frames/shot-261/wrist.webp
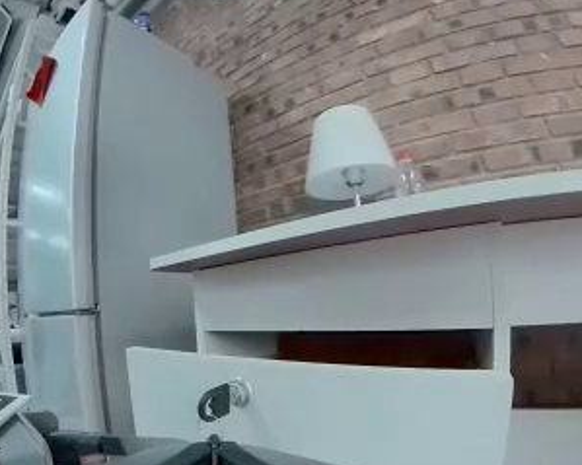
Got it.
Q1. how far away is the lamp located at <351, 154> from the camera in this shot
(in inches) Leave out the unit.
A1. 24.8

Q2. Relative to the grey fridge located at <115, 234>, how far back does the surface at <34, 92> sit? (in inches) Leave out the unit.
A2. 4.2

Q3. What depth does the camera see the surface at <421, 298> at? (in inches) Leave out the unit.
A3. 9.3

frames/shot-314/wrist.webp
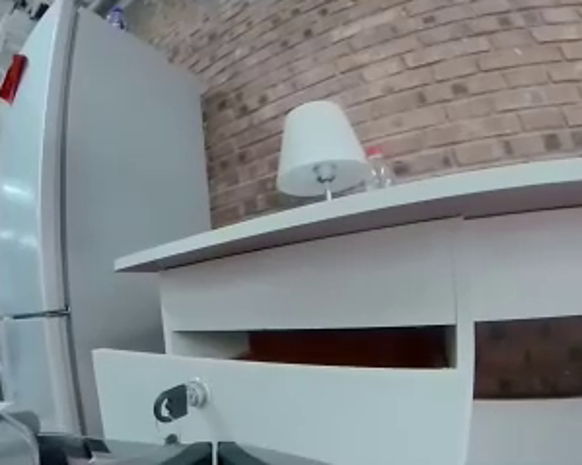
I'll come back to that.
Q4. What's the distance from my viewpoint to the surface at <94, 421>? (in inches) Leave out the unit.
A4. 16.4

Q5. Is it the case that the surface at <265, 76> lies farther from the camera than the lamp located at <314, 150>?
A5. Yes.

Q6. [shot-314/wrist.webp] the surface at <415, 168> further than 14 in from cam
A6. Yes.

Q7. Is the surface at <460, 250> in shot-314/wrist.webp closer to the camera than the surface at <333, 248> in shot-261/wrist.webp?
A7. Yes.

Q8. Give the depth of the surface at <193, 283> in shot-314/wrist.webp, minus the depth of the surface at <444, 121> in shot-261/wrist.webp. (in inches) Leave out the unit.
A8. -17.6

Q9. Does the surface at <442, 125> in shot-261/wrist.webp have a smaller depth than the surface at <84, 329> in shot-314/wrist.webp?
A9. No.

